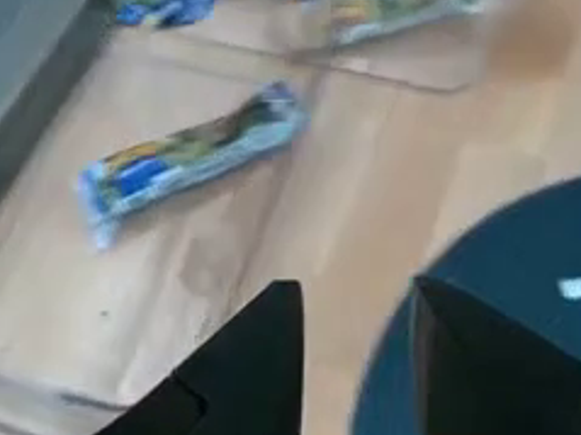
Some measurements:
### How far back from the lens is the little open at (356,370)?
~40.6 cm.

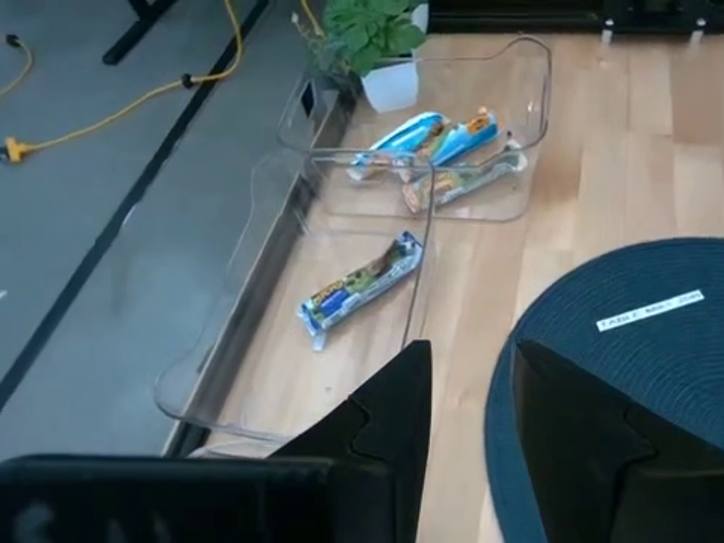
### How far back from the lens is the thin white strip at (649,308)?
~40.7 cm.

